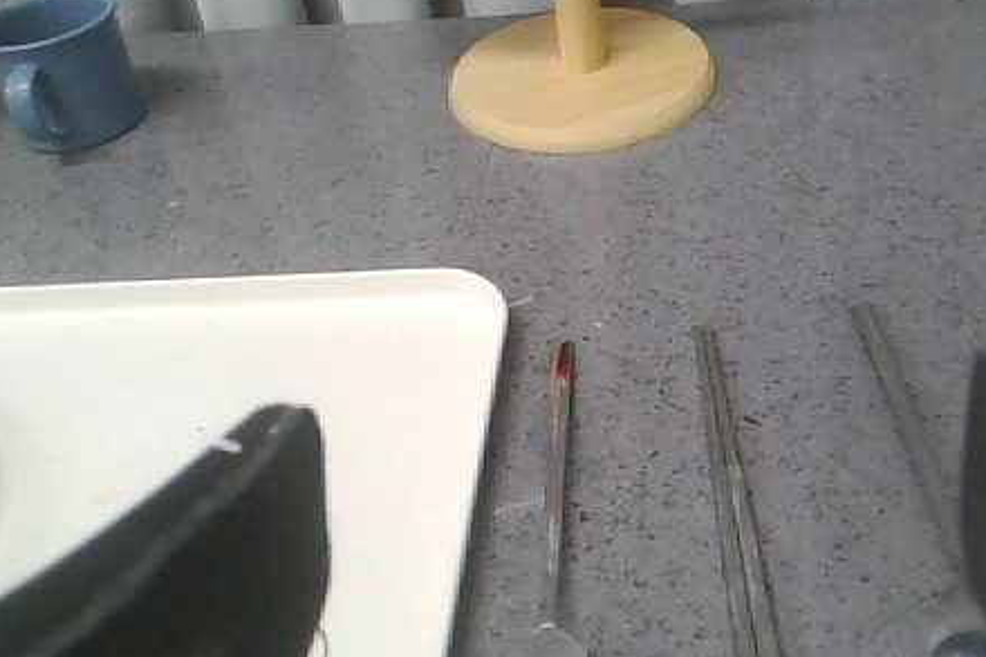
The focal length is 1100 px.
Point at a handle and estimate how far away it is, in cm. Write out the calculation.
Pixel: (21, 86)
Endpoints: (14, 67), (48, 141)
Span in pixels = √((48 - 14)² + (141 - 67)²) = 81 px
Real span ≈ 4.2 cm
Distance from the camera = focal length × real span / span in pixels = 1100 × 4.2 / 81 = 57.0 cm
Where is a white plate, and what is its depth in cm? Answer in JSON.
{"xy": [77, 391], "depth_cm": 43.1}
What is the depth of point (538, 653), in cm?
33.2
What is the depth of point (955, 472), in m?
0.377
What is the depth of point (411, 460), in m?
0.396
